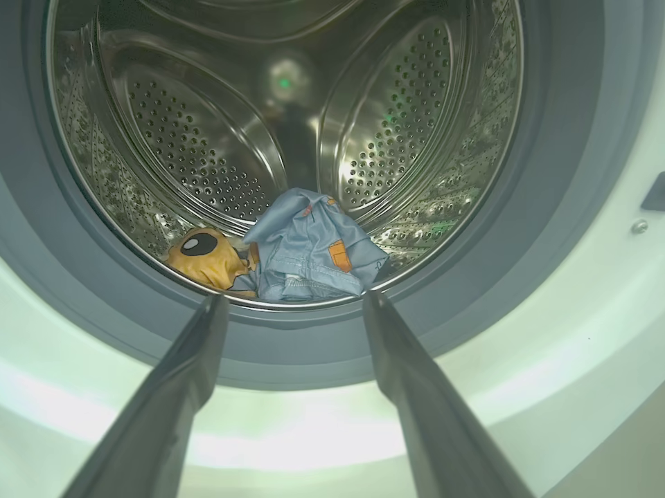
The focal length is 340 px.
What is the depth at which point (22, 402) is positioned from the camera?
0.21 metres

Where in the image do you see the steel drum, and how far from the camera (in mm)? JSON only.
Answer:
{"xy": [193, 139], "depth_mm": 502}

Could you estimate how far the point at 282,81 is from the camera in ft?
1.50

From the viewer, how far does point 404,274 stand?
32.1 cm

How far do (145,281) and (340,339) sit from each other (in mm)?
161

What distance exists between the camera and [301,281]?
33.6 cm

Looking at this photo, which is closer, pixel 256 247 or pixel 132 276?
pixel 132 276

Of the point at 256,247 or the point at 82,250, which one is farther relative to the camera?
the point at 256,247

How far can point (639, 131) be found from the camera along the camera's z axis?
0.18m

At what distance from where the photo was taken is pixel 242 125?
1.606 feet

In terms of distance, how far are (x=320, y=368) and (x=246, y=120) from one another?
1.243 feet

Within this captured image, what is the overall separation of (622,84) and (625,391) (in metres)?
0.21

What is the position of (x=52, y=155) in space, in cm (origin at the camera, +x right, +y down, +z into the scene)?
(-17.8, -5.9, 19.4)

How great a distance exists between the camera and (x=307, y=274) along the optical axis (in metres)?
0.33

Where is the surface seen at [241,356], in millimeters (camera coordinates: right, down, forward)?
(-68, 80, 248)

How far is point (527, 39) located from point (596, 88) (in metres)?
0.07

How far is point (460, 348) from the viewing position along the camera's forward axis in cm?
25.0

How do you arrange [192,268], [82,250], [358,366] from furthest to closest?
[192,268], [358,366], [82,250]
